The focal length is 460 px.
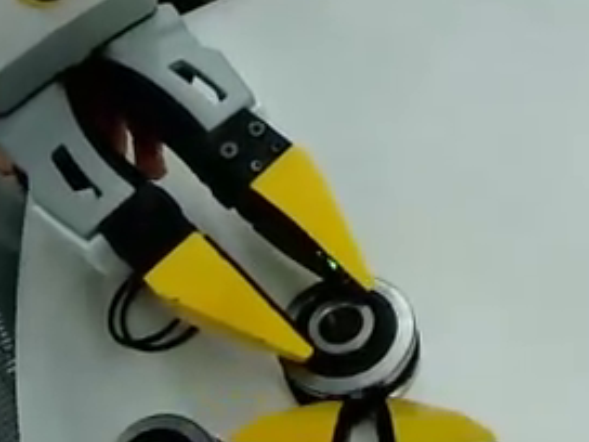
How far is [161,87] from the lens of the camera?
14.6 centimetres

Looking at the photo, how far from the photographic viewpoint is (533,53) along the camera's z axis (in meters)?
0.244

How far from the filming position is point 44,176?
0.132 metres

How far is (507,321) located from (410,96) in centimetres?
15.1

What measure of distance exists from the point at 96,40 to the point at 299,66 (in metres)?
0.195

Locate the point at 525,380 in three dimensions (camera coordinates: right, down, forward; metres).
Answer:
(0.066, 0.048, 0.117)

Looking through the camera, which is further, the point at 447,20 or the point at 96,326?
the point at 447,20

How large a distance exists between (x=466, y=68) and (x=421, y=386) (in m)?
0.199

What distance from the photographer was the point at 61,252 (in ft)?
0.771

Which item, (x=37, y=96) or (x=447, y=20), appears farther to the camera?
(x=447, y=20)

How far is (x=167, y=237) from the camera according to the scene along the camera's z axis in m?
0.131

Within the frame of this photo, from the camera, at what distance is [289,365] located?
129 millimetres

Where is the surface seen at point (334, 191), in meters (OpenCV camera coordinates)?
(0.018, -0.013, 0.204)

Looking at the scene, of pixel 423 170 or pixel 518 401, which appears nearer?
pixel 518 401

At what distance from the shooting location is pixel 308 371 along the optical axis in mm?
125

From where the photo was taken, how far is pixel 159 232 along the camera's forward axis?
131 mm

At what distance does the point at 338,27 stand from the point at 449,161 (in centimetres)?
20.6
